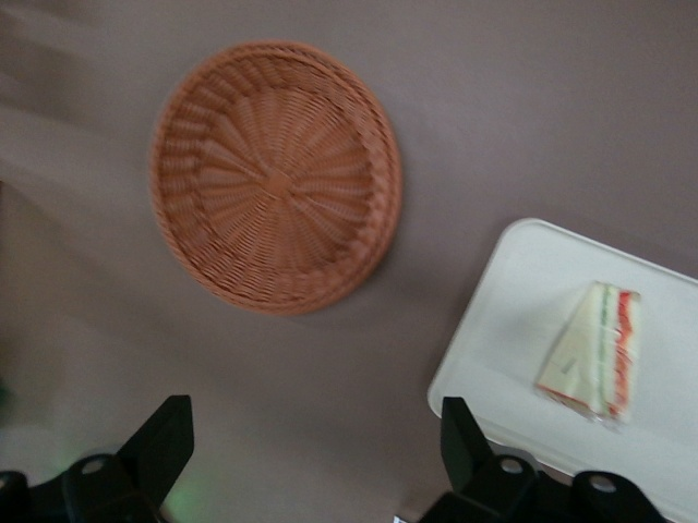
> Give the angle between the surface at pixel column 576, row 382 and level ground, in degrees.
roughly 74°
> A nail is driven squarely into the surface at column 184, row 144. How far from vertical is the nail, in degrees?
roughly 54°
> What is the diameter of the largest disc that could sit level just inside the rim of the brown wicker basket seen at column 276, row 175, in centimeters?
roughly 27 cm
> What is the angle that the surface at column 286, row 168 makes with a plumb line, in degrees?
roughly 89°
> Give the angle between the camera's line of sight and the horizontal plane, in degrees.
roughly 74°
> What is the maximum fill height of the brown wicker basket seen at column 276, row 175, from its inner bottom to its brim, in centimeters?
roughly 5 cm
